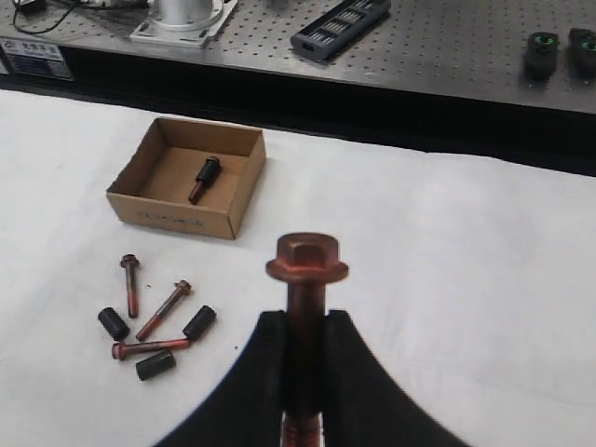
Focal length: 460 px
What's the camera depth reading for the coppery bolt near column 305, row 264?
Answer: 104 millimeters
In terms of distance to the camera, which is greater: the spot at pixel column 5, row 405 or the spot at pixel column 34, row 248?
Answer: the spot at pixel column 34, row 248
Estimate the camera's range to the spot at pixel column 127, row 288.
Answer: 505 millimeters
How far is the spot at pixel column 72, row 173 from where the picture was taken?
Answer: 618 millimeters
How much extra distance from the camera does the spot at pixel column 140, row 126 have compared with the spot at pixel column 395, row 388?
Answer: 598 millimeters
